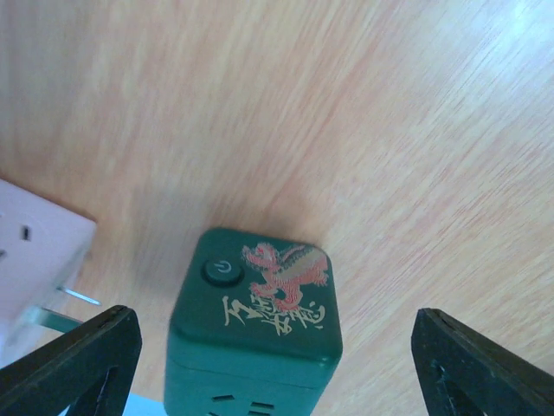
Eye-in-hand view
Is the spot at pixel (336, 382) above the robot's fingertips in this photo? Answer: No.
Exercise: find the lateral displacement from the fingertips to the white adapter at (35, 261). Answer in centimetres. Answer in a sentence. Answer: Measured sideways from the fingers, the position of the white adapter at (35, 261) is 8.8cm to the left.
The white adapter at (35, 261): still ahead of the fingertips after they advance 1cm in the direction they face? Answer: Yes
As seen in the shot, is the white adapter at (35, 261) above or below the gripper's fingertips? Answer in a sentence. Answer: In the shot, the white adapter at (35, 261) is above the gripper's fingertips.
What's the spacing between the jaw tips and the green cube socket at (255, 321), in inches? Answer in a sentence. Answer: The green cube socket at (255, 321) lies roughly 0.4in from the fingertips.
